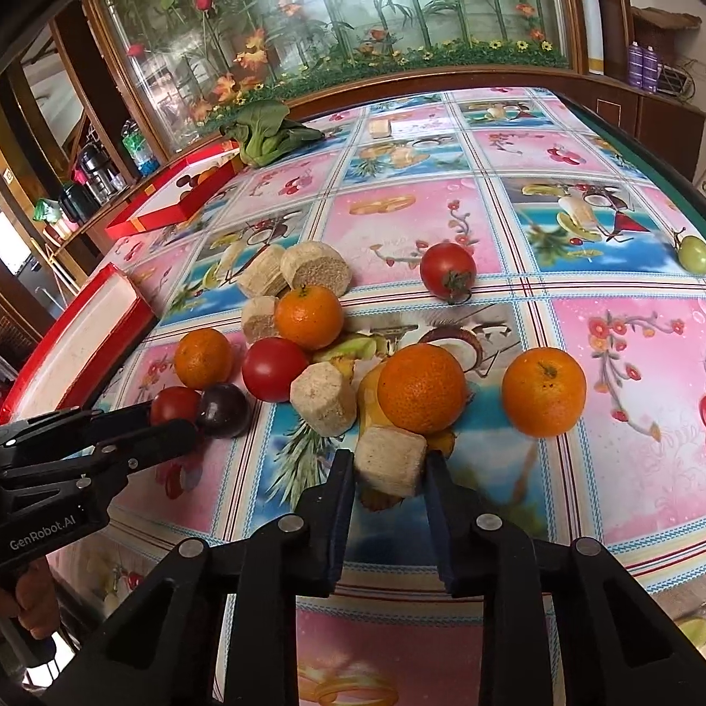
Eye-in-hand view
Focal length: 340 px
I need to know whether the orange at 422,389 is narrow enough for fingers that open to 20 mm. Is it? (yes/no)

No.

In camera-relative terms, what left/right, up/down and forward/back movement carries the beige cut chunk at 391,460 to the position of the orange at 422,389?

Right 11 mm, up 24 mm and forward 7 mm.

